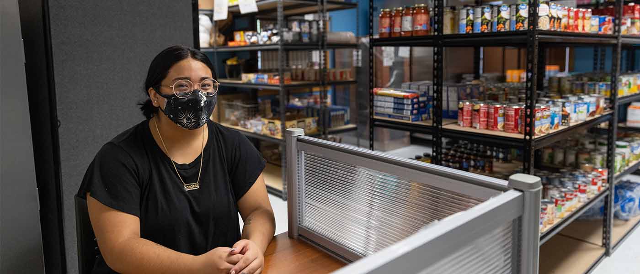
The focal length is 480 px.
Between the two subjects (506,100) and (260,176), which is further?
(506,100)

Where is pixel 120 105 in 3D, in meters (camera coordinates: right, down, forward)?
(-0.89, -0.14, 2.12)

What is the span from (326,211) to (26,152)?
46.9 inches

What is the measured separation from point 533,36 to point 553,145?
143cm

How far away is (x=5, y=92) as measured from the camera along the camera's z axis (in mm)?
1740

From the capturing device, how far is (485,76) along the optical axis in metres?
4.20

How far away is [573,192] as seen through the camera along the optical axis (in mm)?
2781

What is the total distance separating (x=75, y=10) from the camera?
194cm

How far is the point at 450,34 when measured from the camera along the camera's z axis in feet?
8.43

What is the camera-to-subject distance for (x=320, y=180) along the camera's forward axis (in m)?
1.57

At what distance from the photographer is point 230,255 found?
1259 millimetres

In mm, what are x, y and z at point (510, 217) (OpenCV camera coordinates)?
(387, 163, 966)

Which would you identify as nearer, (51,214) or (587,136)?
(51,214)

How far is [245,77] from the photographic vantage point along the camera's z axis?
4816 mm

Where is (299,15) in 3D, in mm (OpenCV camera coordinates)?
(-242, -1442, 5664)

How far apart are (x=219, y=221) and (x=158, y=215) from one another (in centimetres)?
21

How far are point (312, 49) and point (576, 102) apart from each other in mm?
2484

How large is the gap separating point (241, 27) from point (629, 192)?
4.26 m

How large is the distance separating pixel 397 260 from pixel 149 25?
182 centimetres

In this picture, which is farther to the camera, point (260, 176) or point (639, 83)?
point (639, 83)

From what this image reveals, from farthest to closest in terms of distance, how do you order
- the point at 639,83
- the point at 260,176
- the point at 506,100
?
the point at 639,83 → the point at 506,100 → the point at 260,176

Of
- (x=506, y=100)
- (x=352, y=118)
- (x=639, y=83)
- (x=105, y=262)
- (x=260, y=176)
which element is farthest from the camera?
(x=352, y=118)

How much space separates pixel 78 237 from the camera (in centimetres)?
149
